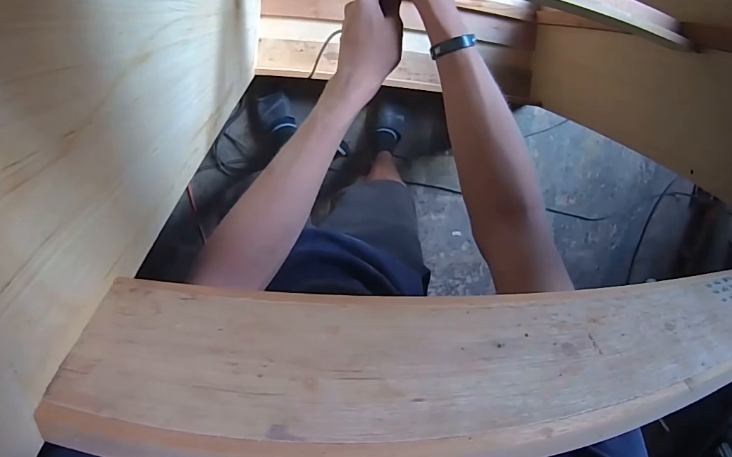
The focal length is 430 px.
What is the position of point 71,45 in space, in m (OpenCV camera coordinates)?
(-0.110, -0.069, 0.126)

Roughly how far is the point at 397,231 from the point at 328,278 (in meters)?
0.281

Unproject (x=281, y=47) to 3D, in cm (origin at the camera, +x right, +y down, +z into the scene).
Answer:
(-23.6, -53.2, 117.9)

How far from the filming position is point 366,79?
0.409 meters

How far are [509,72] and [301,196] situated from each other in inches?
47.44

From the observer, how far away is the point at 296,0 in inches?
44.59

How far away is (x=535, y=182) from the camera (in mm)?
360

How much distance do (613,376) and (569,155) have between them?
5.068 ft

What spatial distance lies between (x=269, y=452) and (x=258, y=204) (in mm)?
267

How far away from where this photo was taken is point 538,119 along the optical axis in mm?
1453

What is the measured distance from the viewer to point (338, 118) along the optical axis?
402 mm

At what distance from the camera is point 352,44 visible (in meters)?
0.412

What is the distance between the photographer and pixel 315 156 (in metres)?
0.398

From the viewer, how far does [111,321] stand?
6.95 inches

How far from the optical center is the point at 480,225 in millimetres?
381

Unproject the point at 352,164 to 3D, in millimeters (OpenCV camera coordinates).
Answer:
(-41, -202, 1370)

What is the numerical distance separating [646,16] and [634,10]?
0.128 feet
